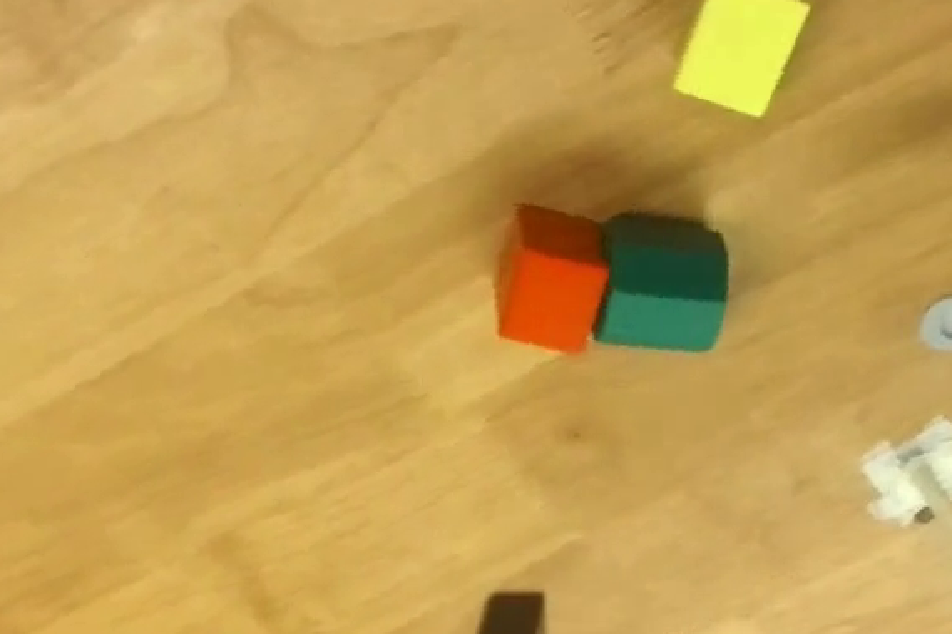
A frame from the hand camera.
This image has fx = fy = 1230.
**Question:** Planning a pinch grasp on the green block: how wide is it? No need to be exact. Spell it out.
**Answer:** four centimetres

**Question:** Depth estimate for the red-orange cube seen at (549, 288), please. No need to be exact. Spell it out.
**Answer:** thirty-eight centimetres

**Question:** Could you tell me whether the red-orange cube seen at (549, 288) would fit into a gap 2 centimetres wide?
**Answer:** no

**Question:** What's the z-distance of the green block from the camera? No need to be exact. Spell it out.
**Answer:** thirty-eight centimetres

